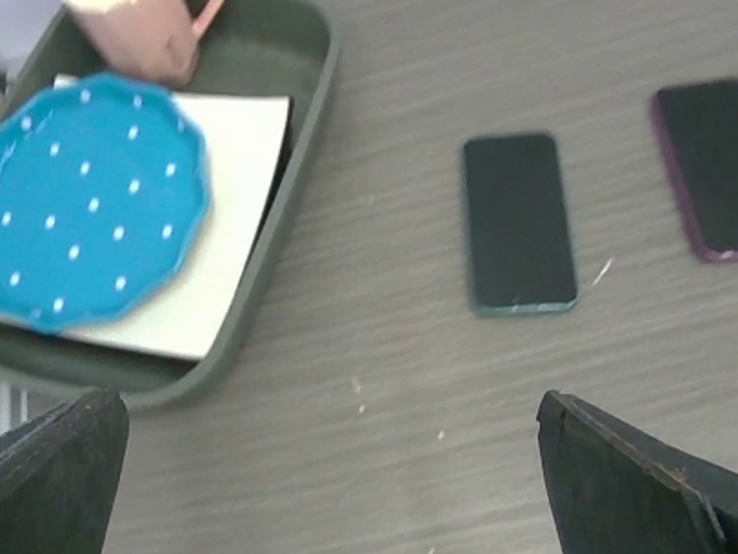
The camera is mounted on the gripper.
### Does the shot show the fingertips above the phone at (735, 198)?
no

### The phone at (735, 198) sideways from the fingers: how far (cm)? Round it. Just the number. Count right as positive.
27

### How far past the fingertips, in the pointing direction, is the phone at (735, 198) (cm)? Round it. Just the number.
29

